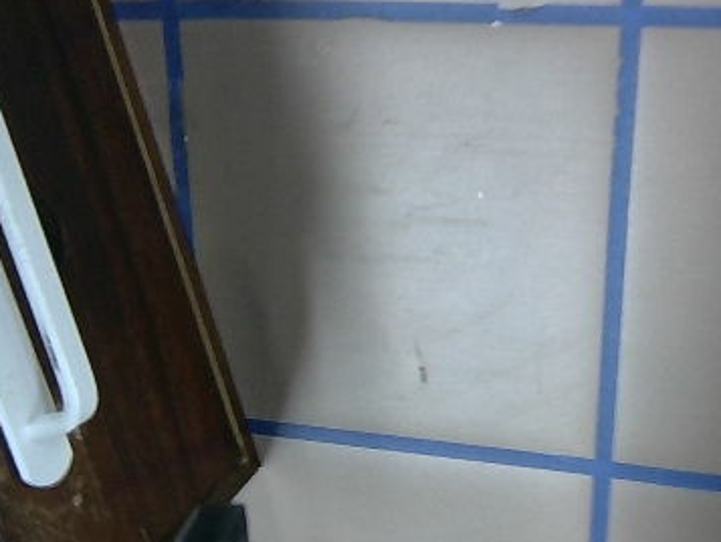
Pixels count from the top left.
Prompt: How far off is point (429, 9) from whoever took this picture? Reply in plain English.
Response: Looking through the camera, point (429, 9) is about 463 millimeters away.

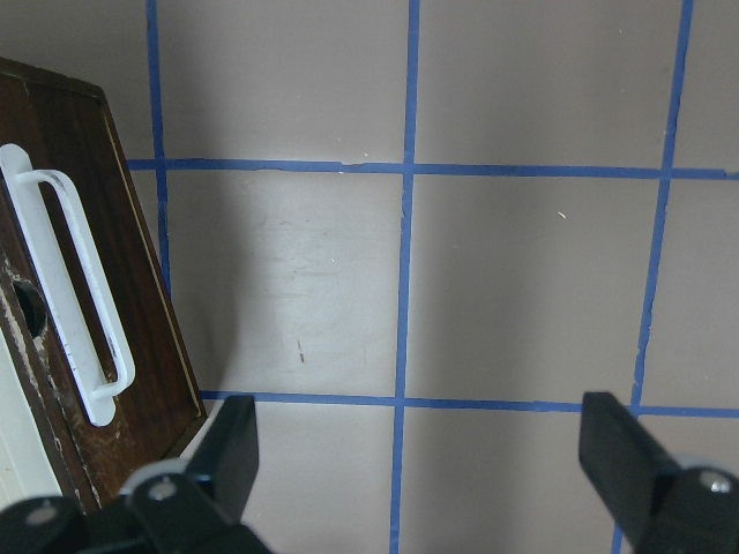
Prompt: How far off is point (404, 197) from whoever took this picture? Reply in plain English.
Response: Looking through the camera, point (404, 197) is about 514 millimeters away.

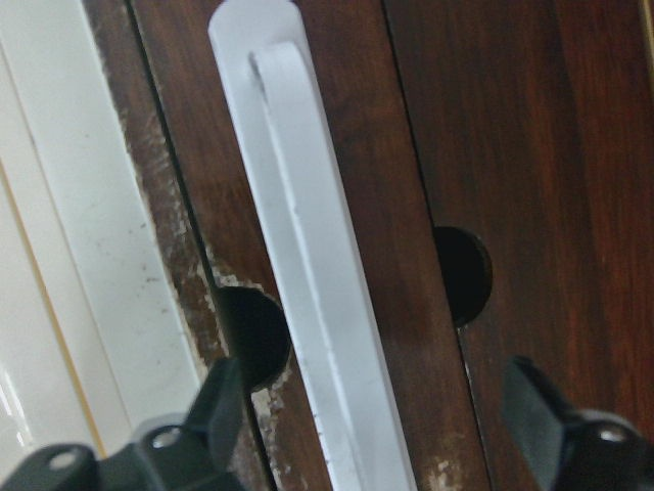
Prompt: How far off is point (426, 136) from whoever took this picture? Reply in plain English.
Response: Looking through the camera, point (426, 136) is about 169 millimeters away.

